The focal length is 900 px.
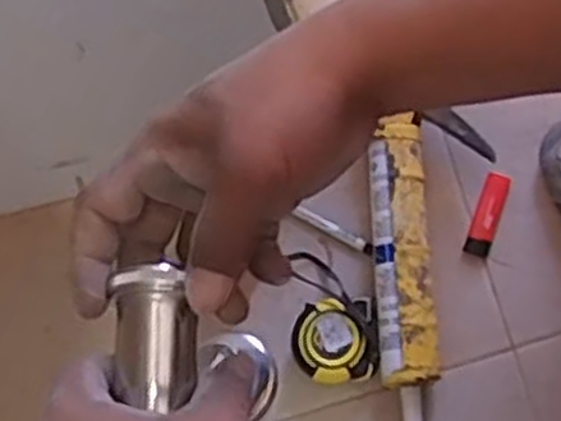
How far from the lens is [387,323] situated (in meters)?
0.79

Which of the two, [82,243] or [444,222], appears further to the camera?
[444,222]

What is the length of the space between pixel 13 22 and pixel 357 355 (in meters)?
0.39

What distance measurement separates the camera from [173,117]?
0.38 m

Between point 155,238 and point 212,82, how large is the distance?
0.09 m

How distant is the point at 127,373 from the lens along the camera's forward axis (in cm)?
38.5

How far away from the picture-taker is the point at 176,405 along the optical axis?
0.37 metres

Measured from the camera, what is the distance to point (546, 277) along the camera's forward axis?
0.83m

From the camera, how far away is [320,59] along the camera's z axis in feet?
1.21

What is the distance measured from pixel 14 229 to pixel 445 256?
0.41 meters

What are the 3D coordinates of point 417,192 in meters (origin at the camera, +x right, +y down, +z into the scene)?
(0.124, -0.016, 0.813)

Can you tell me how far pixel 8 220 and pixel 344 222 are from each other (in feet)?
1.03

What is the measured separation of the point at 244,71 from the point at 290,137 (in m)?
0.03

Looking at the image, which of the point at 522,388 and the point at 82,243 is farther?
the point at 522,388

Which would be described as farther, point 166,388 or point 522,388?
point 522,388

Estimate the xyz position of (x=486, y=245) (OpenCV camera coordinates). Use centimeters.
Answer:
(19.4, 3.3, 83.7)

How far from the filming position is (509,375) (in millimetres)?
819

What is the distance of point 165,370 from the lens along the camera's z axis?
14.83 inches

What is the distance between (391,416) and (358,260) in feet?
0.48

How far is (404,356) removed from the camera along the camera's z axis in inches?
30.48

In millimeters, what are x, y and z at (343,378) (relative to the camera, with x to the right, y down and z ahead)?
(56, 146, 796)
